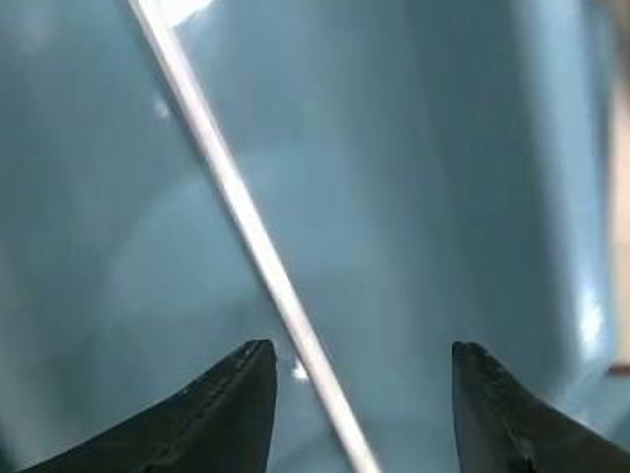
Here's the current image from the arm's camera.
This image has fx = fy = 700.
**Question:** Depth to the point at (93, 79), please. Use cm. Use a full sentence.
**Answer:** Relative to the camera, the point at (93, 79) sits at a depth of 17.9 cm.

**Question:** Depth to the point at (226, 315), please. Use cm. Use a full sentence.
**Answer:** Relative to the camera, the point at (226, 315) sits at a depth of 20.8 cm.

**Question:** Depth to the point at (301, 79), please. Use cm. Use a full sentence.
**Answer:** Relative to the camera, the point at (301, 79) sits at a depth of 19.7 cm.

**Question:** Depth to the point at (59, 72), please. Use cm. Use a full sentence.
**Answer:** Relative to the camera, the point at (59, 72) sits at a depth of 17.5 cm.

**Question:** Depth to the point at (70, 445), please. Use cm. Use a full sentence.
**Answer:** Relative to the camera, the point at (70, 445) sits at a depth of 21.6 cm.

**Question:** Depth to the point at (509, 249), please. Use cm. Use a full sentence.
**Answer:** Relative to the camera, the point at (509, 249) sits at a depth of 17.4 cm.

